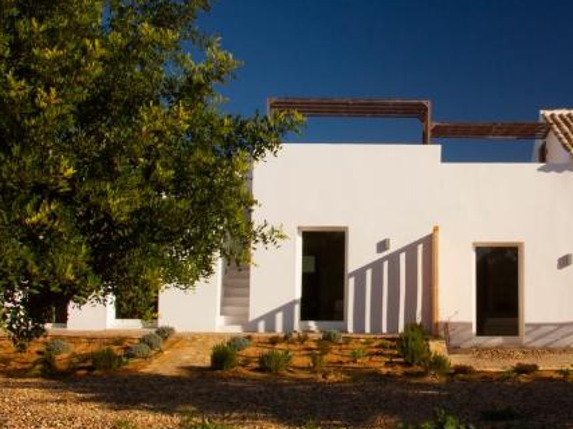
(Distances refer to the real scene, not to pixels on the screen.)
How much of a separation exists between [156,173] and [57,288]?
1279mm

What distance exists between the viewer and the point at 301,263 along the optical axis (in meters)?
17.0

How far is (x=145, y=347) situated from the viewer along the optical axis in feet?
47.0

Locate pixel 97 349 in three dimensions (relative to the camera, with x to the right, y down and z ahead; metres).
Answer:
(-3.10, 2.26, 14.71)

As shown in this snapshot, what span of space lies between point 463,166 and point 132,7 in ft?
31.3

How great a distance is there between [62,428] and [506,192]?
10532 millimetres

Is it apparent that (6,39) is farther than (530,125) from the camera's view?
No

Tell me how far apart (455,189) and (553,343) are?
12.0ft

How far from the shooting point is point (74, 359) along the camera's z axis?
14.0 metres

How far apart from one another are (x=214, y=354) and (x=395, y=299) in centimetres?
451

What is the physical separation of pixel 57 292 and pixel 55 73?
2083 mm

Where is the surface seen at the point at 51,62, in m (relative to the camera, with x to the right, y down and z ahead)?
(-1.78, -1.18, 6.83)

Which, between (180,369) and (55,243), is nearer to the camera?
(55,243)

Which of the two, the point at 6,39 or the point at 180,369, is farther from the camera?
the point at 180,369

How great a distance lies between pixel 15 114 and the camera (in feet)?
22.0

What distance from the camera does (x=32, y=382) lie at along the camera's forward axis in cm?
1213

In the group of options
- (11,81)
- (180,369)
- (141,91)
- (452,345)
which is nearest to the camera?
(11,81)

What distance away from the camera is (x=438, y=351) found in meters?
13.6

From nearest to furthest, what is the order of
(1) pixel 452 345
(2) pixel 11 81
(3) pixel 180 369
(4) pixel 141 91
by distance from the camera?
(2) pixel 11 81, (4) pixel 141 91, (3) pixel 180 369, (1) pixel 452 345

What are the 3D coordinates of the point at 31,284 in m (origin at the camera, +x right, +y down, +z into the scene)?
(-2.09, 0.59, 7.45)

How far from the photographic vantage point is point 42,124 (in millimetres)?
6621

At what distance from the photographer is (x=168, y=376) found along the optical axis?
42.4 ft

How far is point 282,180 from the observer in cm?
1702
